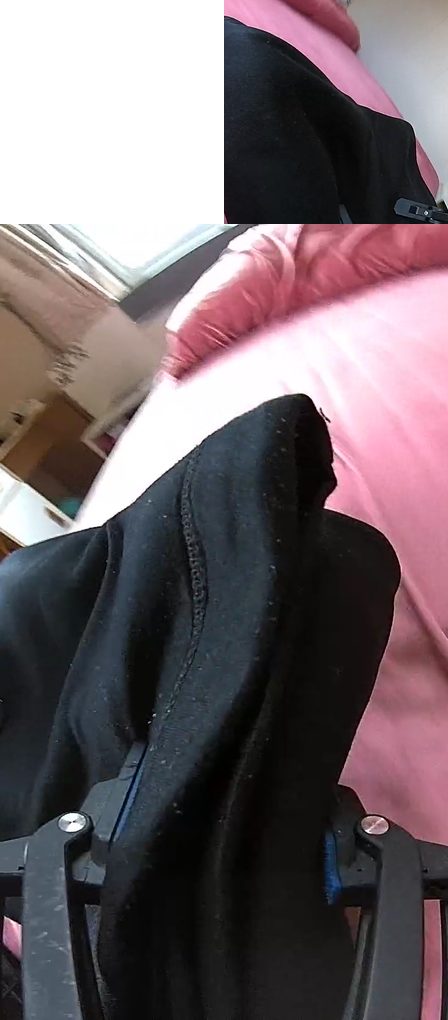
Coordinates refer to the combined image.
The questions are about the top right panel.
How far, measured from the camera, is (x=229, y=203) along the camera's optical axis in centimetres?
7.5

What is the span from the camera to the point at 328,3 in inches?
48.08

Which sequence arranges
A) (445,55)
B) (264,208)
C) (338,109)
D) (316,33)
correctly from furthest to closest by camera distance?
(445,55) > (316,33) > (338,109) > (264,208)

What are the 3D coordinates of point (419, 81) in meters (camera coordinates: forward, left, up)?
(1.843, -0.743, 0.291)

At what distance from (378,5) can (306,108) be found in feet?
7.639

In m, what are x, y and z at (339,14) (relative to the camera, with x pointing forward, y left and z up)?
(1.318, -0.048, 0.629)

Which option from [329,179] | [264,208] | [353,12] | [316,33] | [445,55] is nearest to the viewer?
[264,208]

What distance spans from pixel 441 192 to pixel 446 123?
570 millimetres

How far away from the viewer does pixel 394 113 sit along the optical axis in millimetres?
1230

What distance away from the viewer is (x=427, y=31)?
71.90 inches

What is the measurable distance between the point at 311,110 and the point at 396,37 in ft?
6.808

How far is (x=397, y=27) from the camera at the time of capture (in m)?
1.982

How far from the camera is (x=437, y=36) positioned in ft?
5.823

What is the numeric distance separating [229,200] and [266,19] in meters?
0.660

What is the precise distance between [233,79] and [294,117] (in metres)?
0.034

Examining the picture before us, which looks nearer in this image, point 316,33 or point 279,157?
point 279,157

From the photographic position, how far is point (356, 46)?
1.630 metres

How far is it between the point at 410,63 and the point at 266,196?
201.0 cm

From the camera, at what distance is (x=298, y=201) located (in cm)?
8.3

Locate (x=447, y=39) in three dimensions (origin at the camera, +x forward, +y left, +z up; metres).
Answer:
(1.722, -1.028, 0.675)

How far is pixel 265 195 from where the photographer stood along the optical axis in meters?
0.078

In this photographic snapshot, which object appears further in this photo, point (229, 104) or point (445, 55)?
point (445, 55)
